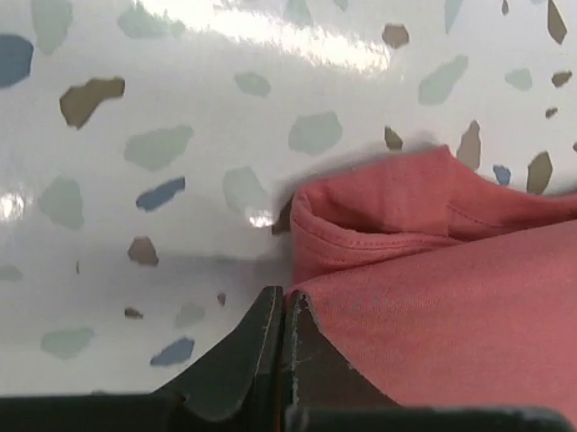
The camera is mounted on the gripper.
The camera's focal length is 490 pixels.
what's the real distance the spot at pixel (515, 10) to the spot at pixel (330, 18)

The spot at pixel (330, 18) lies at a distance from the spot at pixel (515, 10) of about 0.074 m.

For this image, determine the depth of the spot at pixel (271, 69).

From the lens, the spot at pixel (271, 69) is about 0.152 m away.

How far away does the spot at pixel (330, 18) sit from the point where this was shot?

From the lens, the spot at pixel (330, 18) is about 0.153 m away.

